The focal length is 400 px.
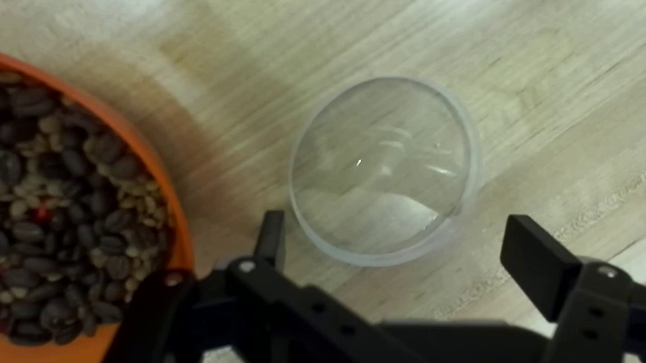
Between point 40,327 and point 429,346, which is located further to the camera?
point 40,327

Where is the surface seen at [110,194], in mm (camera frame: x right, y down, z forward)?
(-74, 4, 139)

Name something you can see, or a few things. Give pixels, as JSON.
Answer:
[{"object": "clear container", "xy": [383, 167]}]

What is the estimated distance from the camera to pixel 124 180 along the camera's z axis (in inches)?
5.31

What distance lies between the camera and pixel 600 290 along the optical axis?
105mm

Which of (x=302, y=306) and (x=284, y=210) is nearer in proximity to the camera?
(x=302, y=306)

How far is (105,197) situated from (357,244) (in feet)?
0.319

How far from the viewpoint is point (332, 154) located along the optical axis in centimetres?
15.5

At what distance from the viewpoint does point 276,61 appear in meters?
0.141

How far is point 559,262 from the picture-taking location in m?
0.124

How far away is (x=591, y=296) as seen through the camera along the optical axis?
9.5 centimetres

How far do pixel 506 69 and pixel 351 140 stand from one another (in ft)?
0.219

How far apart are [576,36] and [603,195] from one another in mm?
75

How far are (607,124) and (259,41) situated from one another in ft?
0.492

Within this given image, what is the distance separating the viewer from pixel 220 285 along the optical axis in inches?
4.38

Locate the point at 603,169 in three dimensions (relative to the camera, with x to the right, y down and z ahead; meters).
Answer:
(0.126, -0.005, 0.179)

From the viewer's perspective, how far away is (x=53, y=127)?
130mm
